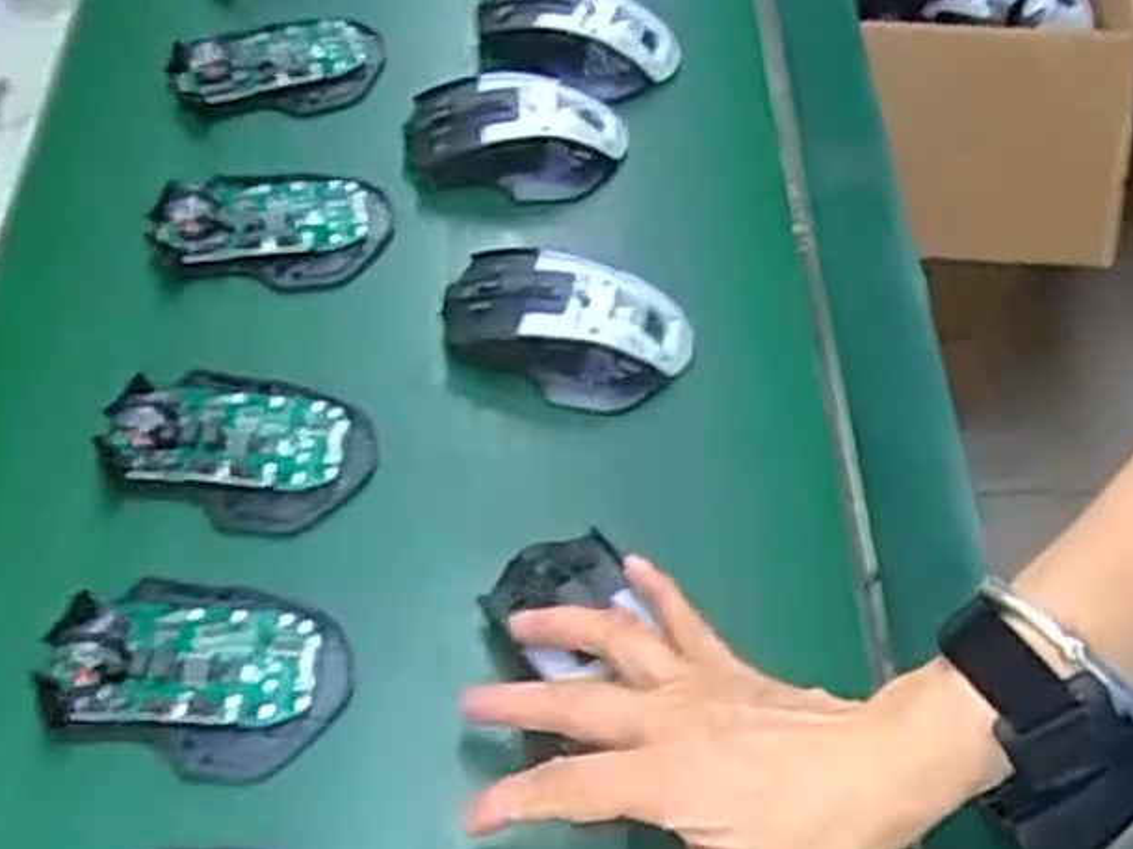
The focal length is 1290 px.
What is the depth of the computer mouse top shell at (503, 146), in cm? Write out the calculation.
Edge pixels: (407, 116), (627, 156)
Real span: about 11.7 cm
Apparent span = sqrt((627 - 407)^2 + (156 - 116)^2) = 224 px
Distance = focal length * real span / apparent span = 1290 * 11.7 / 224 = 67.4 cm
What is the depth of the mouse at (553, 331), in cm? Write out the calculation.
Edge pixels: (445, 290), (686, 371)
Real span: about 11.9 cm
Apparent span = sqrt((686 - 445)^2 + (371 - 290)^2) = 254 px
Distance = focal length * real span / apparent span = 1290 * 11.9 / 254 = 60.4 cm
